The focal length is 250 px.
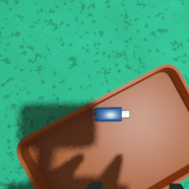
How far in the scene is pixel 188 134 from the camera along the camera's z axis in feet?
0.800

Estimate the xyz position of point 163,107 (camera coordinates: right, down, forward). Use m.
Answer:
(0.069, 0.013, 0.248)

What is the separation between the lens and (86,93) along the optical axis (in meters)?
0.258

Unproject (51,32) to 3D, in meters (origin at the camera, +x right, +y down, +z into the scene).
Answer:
(-0.042, -0.061, 0.266)

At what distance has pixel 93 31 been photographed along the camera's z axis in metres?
0.264

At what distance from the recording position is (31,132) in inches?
10.10

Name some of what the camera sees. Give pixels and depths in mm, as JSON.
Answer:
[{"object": "plug", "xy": [110, 114], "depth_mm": 245}, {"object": "tray", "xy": [121, 148], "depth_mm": 247}]

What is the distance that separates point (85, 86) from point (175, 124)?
98 mm

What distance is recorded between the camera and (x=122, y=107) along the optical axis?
9.88 inches

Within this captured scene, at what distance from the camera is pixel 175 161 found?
24.2 cm

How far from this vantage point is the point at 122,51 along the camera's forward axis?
0.854 feet

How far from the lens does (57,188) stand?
0.807ft
